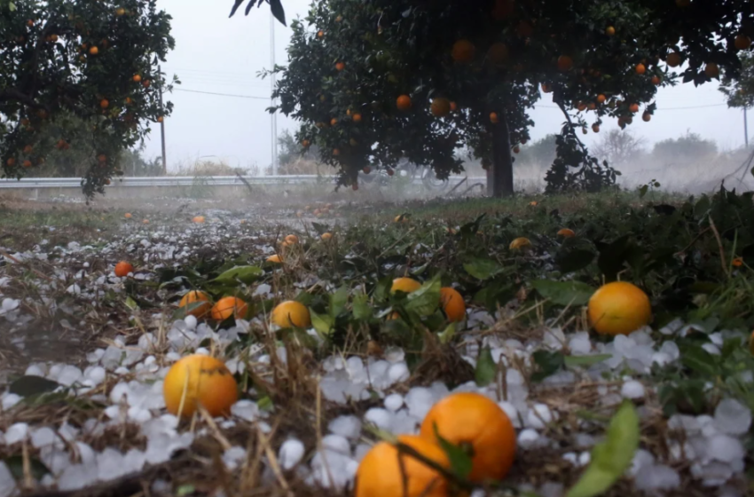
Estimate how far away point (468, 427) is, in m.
0.687
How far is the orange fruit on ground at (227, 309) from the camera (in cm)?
142.4
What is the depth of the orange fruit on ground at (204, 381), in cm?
89.0
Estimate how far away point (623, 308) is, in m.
1.120
